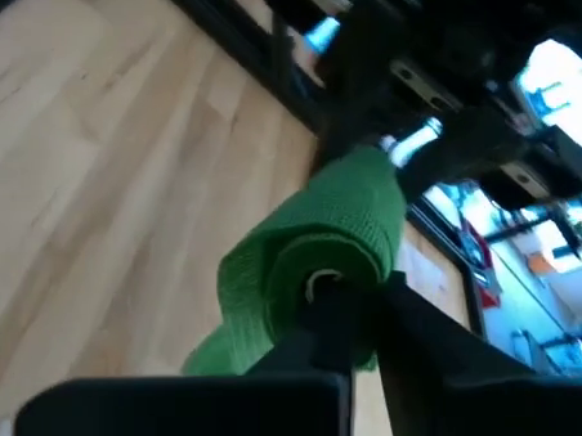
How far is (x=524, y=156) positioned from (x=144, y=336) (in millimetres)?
250

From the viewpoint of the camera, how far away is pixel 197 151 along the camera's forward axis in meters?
0.385

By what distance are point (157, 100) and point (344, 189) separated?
0.301 meters

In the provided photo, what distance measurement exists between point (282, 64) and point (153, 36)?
0.147 m

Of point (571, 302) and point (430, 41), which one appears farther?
point (571, 302)

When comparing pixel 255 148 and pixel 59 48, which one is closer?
pixel 59 48

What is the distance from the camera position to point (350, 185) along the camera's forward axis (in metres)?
0.123

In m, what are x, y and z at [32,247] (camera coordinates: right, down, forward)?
(-0.150, 0.017, 0.255)

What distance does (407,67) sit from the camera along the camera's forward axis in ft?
0.575

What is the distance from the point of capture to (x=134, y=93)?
358mm

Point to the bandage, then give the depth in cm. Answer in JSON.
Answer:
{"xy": [319, 263], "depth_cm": 9.9}

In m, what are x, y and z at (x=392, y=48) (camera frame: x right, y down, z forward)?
(0.042, -0.071, 0.170)

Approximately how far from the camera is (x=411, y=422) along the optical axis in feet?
0.228

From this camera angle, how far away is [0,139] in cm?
26.7

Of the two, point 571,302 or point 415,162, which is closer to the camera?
point 415,162

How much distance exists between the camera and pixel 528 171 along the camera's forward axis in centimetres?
19.0

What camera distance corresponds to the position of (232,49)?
0.479 meters

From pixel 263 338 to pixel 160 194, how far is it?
0.830ft
